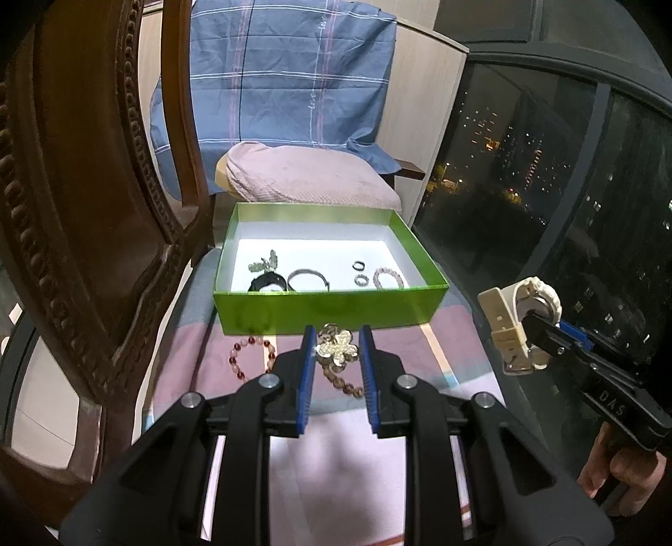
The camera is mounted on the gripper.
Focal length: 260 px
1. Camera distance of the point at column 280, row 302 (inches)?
10.1 in.
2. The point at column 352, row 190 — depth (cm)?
47.7 cm.
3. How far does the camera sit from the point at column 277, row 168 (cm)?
50.5 cm.
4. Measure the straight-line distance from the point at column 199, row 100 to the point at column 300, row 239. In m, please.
0.774 m.
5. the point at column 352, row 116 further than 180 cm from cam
No.
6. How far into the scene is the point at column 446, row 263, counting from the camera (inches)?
44.5 in.
